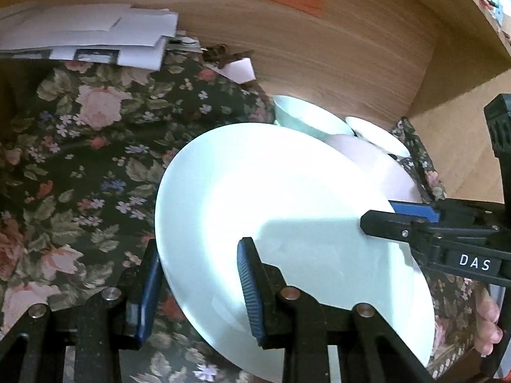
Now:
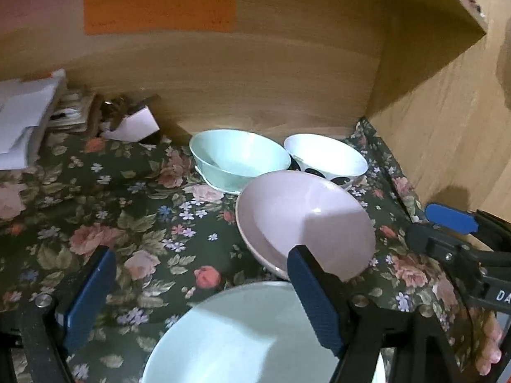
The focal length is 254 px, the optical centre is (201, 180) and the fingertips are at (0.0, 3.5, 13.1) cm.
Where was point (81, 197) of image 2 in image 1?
[173, 123]
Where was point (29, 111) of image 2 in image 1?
[158, 26]
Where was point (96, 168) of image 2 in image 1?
[202, 96]
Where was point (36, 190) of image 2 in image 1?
[140, 102]
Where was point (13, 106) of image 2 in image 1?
[134, 20]
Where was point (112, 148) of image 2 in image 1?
[220, 82]
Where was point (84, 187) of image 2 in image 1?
[185, 111]
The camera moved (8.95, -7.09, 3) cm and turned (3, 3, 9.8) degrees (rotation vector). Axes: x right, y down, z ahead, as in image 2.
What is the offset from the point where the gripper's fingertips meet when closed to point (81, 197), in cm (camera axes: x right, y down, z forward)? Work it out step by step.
Same point in image 1: (173, 123)
Lens distortion: too large to triangulate
Estimated depth ≈ 30.2 cm
Right of the camera ≈ -15.6 cm
Down from the camera ≈ 2.2 cm
Offset = (right, down, depth) - fingertips = (-15.6, 2.2, 30.2) - (0.0, 3.5, 13.1) = (-15.6, -1.3, 17.1) cm
Is that point where the fingertips would close? no
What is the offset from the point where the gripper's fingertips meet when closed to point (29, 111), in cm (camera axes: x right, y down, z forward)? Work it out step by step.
Same point in image 1: (158, 26)
Lens distortion: too large to triangulate
Estimated depth ≈ 20.7 cm
Right of the camera ≈ -17.5 cm
Down from the camera ≈ -7.0 cm
Offset = (right, down, depth) - fingertips = (-17.5, -7.0, 20.7) - (0.0, 3.5, 13.1) = (-17.5, -10.5, 7.6) cm
Is that point where the fingertips would close? no
